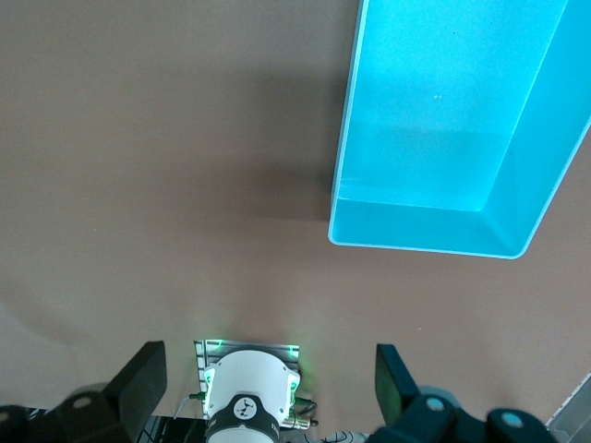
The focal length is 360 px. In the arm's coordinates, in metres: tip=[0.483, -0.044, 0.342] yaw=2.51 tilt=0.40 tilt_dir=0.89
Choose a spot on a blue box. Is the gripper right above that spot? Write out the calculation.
Blue box: pixel (466, 115)
Where the gripper would land: (291, 139)
Gap right in the image ≈ 0.217 m
Gap up in the image ≈ 0.032 m
Image right, in the arm's axes = (cos(yaw), sin(yaw)) = (cos(2.51), sin(2.51)) = (-0.807, 0.590)
Image up, in the arm's axes = (-sin(yaw), cos(yaw)) = (-0.590, -0.807)
Move = gap right · image right + gap up · image up = 0.217 · (-0.807, 0.590) + 0.032 · (-0.590, -0.807) = (-0.194, 0.102) m
Goal = tip + move = (0.483, -0.044) + (-0.194, 0.102) = (0.289, 0.058) m
Distance to move = √((-0.194)² + 0.102²) = 0.219 m
Lined up (within 0.02 m)? 0.219 ≥ 0.02, so no
